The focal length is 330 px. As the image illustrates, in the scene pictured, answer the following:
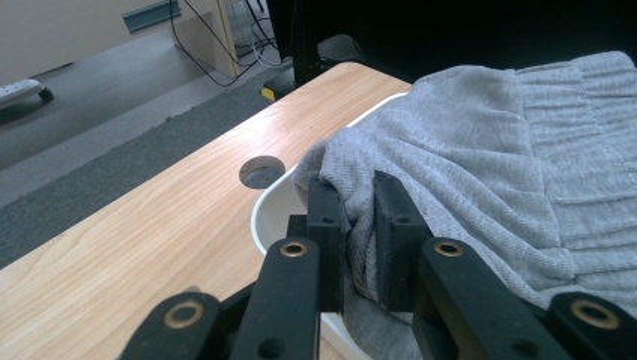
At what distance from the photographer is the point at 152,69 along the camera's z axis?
5.472 ft

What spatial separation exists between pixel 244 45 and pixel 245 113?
0.587 m

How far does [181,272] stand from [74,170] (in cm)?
122.1

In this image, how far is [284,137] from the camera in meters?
0.391

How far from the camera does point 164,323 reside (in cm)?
5.4

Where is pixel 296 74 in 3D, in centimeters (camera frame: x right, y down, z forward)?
(-10.2, -47.7, 147.0)

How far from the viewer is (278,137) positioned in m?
0.392

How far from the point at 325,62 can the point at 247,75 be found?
40.3 centimetres

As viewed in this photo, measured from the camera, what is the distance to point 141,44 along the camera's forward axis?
1854 mm

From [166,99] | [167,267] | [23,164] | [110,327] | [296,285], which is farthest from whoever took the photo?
[166,99]

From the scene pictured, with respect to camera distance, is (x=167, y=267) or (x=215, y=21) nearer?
(x=167, y=267)

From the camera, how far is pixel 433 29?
1.072 metres

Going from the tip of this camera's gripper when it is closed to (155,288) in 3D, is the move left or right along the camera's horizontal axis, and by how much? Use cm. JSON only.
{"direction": "left", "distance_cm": 14.5}

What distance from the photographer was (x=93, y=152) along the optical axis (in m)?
1.263

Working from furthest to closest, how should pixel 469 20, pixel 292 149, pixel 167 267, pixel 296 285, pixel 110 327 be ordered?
pixel 469 20
pixel 292 149
pixel 167 267
pixel 110 327
pixel 296 285

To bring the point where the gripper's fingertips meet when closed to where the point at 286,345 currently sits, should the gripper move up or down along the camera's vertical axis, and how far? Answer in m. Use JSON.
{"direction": "down", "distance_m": 0.017}

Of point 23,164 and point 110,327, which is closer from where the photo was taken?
point 110,327

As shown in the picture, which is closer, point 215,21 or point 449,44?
point 449,44

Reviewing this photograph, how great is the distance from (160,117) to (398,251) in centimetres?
152.1

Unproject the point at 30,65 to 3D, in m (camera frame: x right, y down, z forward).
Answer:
(-0.927, -0.369, 1.040)

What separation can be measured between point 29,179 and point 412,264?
153.9 cm

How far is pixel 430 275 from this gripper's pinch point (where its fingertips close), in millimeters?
52

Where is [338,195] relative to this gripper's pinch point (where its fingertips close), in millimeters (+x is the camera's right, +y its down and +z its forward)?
(-4, -3, -18)

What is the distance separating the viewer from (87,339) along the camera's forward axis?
0.796ft

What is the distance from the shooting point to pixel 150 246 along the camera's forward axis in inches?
11.62

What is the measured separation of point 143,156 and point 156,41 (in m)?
1.000

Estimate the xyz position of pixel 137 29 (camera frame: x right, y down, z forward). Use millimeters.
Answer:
(-668, -554, 1188)
